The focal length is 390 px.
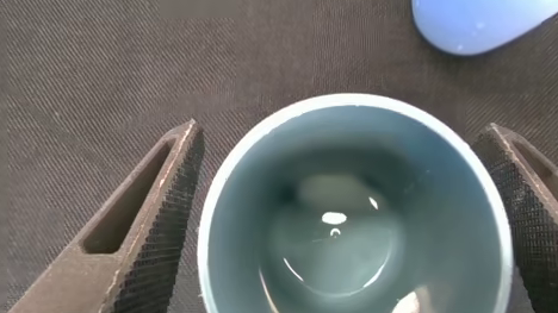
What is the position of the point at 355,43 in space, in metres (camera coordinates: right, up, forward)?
(0.041, 0.060, 0.201)

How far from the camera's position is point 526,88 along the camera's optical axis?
0.186m

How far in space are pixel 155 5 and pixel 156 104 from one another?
0.058 m

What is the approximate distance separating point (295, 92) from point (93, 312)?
0.149m

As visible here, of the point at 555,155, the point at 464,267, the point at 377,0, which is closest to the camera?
the point at 464,267

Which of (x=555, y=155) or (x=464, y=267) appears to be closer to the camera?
(x=464, y=267)

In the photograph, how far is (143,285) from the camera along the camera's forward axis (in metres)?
0.083

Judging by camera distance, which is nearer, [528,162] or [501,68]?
[528,162]

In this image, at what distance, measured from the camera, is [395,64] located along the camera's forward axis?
196mm

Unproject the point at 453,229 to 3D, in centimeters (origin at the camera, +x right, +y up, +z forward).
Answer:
(4.9, -2.0, 10.4)

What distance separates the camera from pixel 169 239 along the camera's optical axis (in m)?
0.098

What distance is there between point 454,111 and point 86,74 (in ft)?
0.640

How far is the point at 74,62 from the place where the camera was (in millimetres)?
216

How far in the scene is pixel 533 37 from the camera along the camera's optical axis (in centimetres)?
19.1

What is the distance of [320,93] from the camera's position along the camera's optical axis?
0.197 m

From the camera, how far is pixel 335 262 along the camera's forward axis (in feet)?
0.487

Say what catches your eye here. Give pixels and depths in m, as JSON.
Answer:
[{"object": "teal-green cup", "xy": [354, 239], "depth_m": 0.149}]
